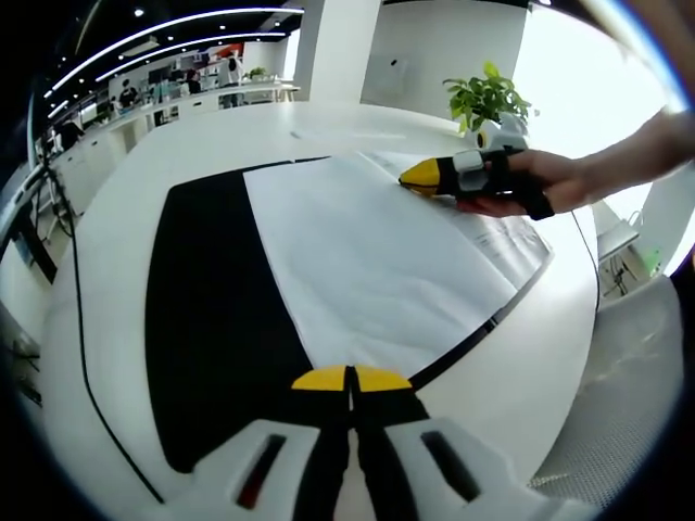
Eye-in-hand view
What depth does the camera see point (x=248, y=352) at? 0.120 m.
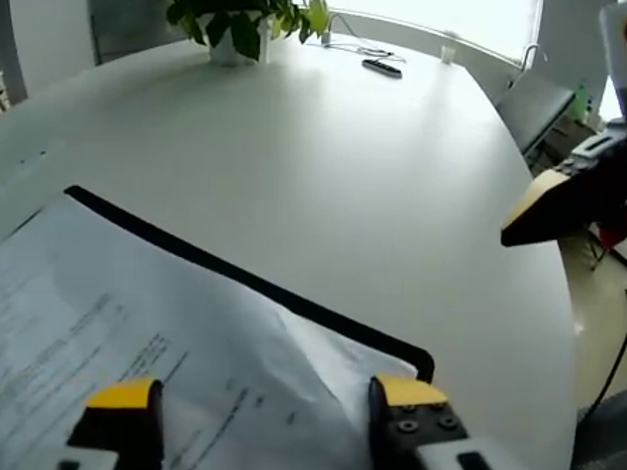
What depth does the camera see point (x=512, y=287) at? 0.191 m.
